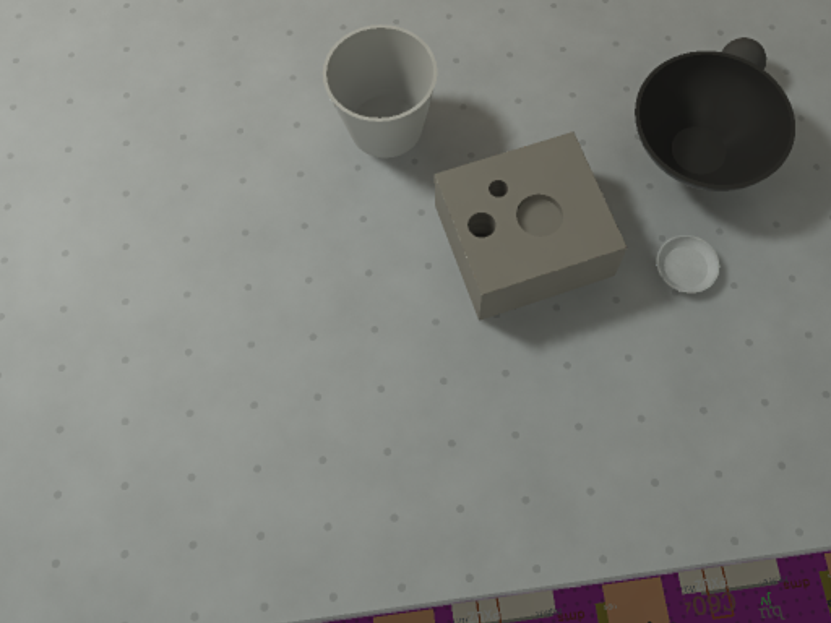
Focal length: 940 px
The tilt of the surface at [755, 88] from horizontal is 62 degrees.
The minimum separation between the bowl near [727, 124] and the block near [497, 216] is 0.049 metres.
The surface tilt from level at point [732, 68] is 66 degrees.
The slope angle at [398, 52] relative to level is 80 degrees.
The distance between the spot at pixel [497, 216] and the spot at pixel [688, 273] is 0.169 metres.
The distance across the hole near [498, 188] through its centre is 0.015 metres.
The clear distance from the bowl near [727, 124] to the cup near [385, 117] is 0.163 metres.
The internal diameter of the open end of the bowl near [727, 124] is 0.122 metres.
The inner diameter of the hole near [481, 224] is 0.021 metres.
